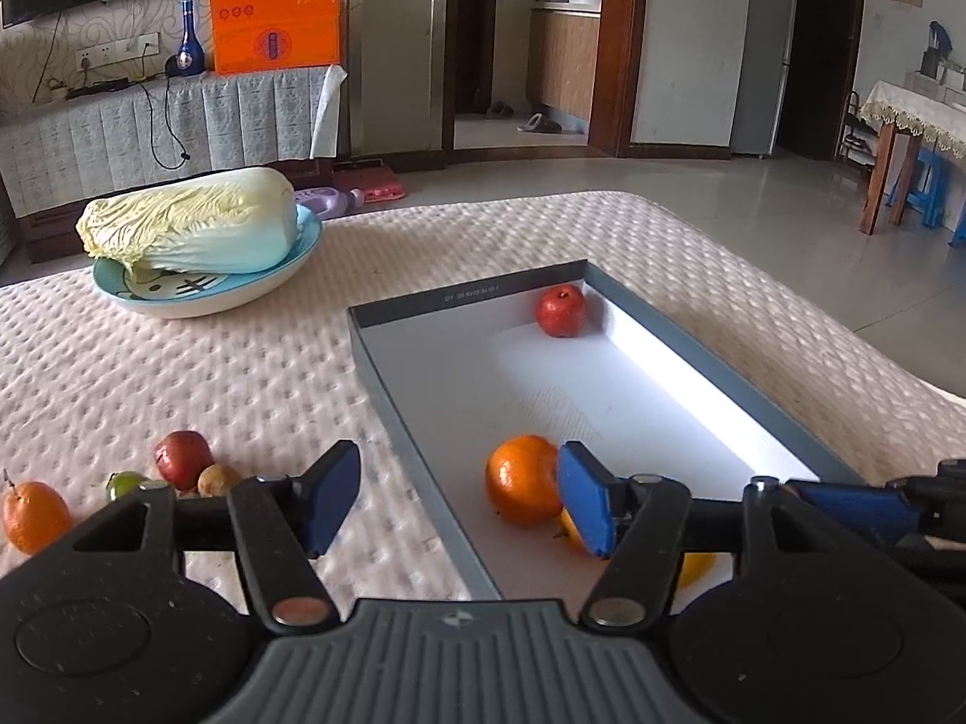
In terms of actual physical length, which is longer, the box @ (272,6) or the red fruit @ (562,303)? box
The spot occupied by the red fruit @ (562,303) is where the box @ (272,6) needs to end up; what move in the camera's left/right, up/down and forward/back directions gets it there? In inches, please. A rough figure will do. right 25, then down 37, then back 38
